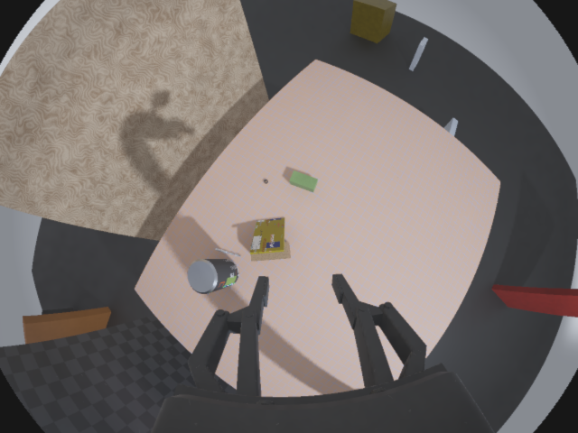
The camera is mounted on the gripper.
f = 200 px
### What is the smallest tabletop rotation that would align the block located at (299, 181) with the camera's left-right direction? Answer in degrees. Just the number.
23

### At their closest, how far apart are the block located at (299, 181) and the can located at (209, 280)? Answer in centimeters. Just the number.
22.6

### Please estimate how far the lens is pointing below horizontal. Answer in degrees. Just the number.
77

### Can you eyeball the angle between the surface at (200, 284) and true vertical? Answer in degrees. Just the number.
90

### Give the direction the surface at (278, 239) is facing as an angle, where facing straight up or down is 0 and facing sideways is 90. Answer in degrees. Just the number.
43

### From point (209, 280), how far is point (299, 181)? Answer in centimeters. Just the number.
28.0

